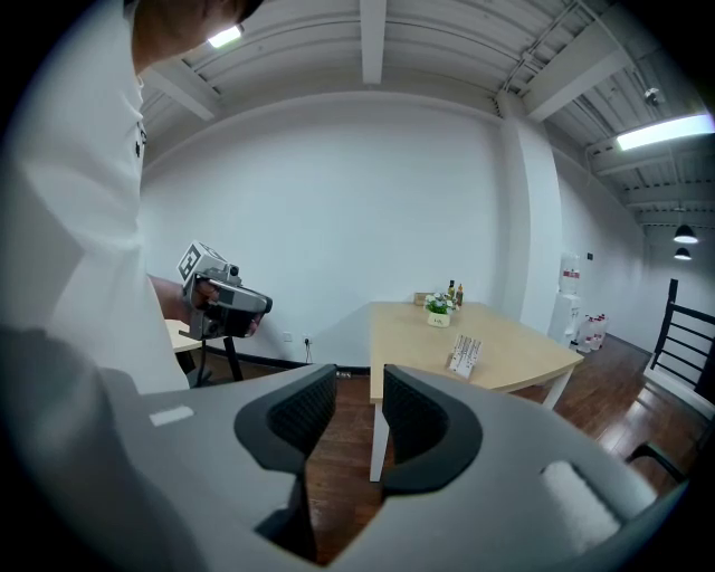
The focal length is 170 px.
The spot at pixel [337, 285] is less than 3 metres from camera, true? Answer yes or no.
Yes.

The spot at pixel [413, 391] is less than 0.03 metres from camera, true? Answer yes or no.
No.

The spot at pixel [442, 170] is less than 3 metres from camera, true? Answer yes or no.
Yes.

The spot at pixel [344, 343] is less than 2 metres from camera, true? Answer yes or no.
Yes.

The spot at pixel [324, 358] is less than 2.9 metres from camera, true? Answer yes or no.
Yes.

The spot at pixel [413, 293] is less than 3 metres from camera, true? Answer yes or no.
Yes.

